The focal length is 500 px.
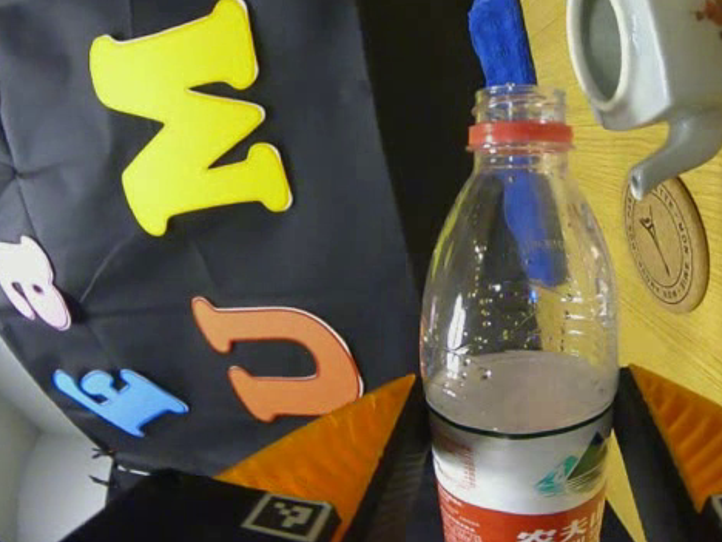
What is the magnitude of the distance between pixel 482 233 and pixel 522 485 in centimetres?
7.5

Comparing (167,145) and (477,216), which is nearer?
(477,216)

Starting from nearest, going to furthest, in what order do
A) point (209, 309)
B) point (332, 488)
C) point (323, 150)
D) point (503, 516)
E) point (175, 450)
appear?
point (332, 488)
point (503, 516)
point (323, 150)
point (209, 309)
point (175, 450)

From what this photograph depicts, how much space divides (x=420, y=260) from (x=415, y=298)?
0.07 m

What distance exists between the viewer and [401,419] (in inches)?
4.92

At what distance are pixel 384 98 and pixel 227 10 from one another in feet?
0.90

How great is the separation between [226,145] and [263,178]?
0.08 metres

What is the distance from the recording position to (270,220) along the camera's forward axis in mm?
706

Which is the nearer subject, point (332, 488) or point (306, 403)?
point (332, 488)

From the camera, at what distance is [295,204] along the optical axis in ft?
2.25

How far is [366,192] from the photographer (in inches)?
26.03

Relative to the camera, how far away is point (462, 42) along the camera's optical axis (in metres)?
0.57

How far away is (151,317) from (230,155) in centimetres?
38.7

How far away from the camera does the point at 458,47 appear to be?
0.57 meters

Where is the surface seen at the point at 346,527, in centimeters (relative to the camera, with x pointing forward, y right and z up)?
(8.3, -0.8, -5.6)

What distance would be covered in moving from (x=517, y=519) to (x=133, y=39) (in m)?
0.79

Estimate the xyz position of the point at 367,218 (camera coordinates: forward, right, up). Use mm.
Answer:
(677, 9, 81)

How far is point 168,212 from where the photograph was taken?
73.0 cm

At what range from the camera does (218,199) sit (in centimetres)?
70.5

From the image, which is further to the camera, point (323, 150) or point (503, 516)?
point (323, 150)

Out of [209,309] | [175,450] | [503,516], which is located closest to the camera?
[503,516]

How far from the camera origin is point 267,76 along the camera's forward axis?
61.3 cm

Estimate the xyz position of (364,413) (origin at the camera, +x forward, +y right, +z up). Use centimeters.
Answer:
(12.9, -0.1, -4.4)
